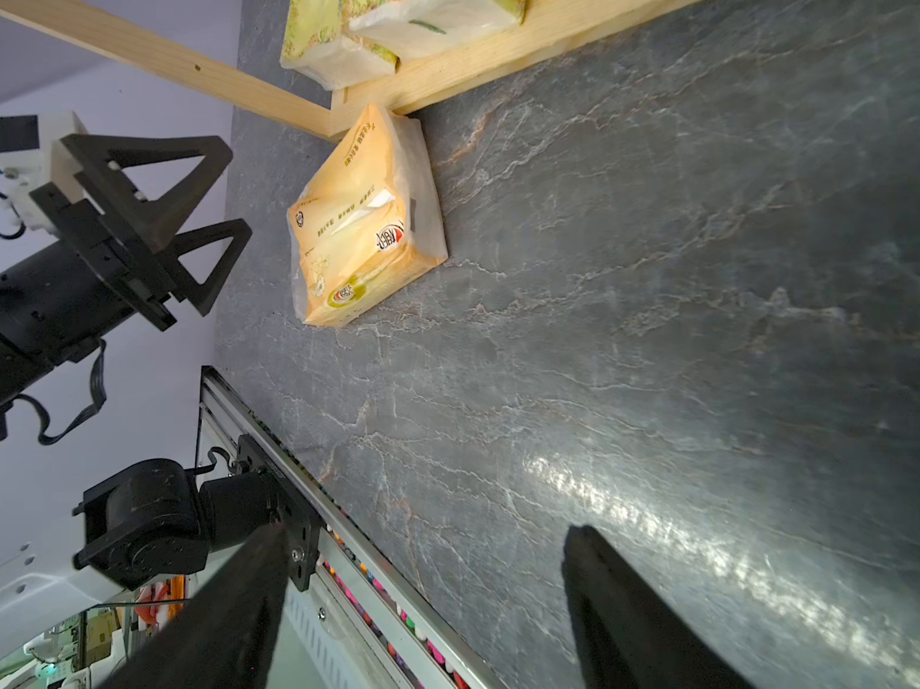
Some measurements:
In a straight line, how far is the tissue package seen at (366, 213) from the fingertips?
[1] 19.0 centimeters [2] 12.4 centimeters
[1] 19.0 centimeters
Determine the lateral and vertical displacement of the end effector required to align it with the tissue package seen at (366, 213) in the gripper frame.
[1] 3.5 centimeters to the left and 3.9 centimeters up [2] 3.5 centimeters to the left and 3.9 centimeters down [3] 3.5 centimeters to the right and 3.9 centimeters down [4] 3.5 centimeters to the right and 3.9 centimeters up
[1] 3.5 centimeters to the left and 3.9 centimeters up
